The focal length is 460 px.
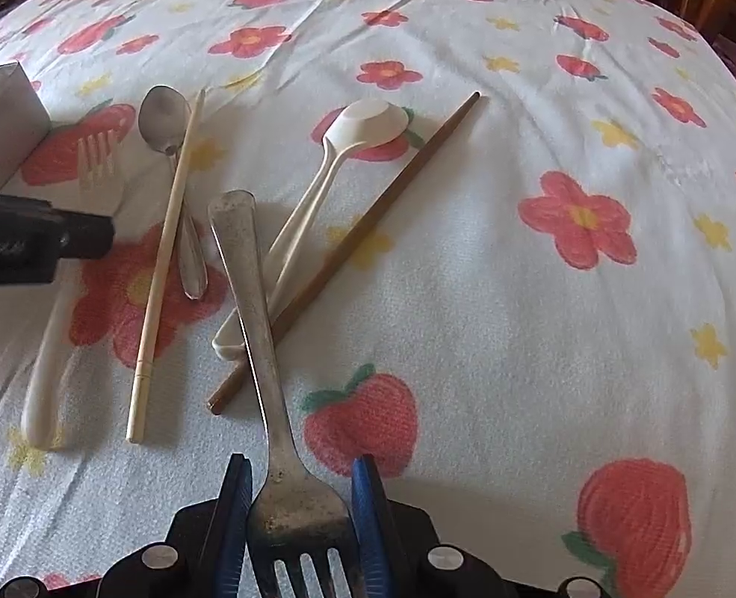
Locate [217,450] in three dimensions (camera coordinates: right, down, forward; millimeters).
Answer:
(-45, 45, 128)

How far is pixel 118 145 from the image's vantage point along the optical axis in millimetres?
216

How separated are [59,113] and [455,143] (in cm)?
25.9

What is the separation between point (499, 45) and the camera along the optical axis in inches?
10.84

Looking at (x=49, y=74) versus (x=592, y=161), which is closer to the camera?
(x=592, y=161)

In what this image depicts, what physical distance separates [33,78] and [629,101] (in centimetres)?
47.1

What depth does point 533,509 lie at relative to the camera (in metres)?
0.119

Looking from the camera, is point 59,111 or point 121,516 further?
point 59,111

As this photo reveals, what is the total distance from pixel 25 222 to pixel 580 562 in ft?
0.581

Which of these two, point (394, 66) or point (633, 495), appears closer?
point (633, 495)

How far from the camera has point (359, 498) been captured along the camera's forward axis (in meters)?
0.103

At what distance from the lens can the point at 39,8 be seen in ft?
1.572

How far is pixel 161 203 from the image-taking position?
0.187 metres

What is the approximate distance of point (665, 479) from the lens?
0.400ft

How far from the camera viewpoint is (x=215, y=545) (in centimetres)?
7.5

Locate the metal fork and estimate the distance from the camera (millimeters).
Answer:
[297, 527], 103 millimeters

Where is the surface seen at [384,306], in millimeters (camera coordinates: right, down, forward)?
(6, 3, 156)

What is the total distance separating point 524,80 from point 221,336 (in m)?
0.230
